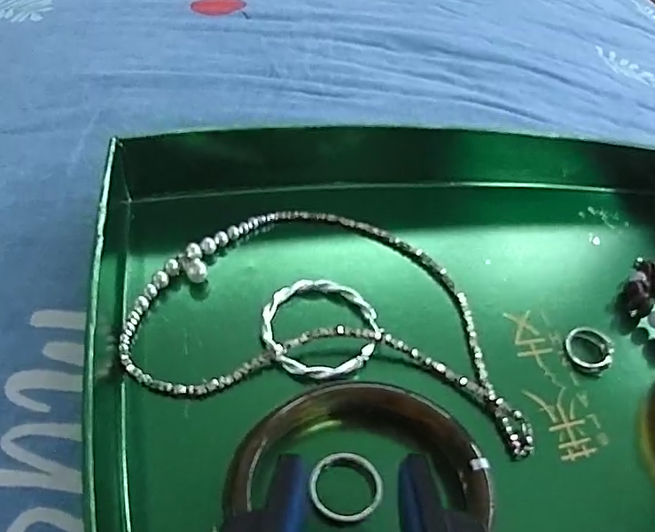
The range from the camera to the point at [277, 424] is 15.1 centimetres.
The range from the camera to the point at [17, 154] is 24.0 centimetres.
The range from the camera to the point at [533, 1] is 53.2 centimetres.
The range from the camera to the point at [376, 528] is 14.0 centimetres.
